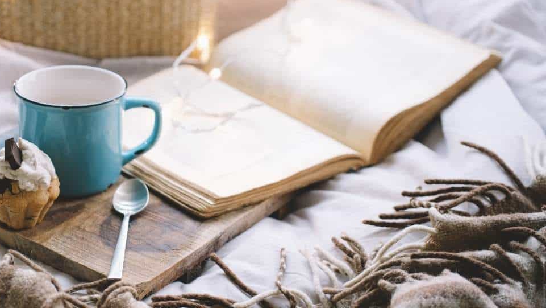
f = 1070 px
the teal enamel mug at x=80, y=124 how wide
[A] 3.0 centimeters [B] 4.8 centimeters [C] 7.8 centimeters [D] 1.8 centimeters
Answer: [C] 7.8 centimeters
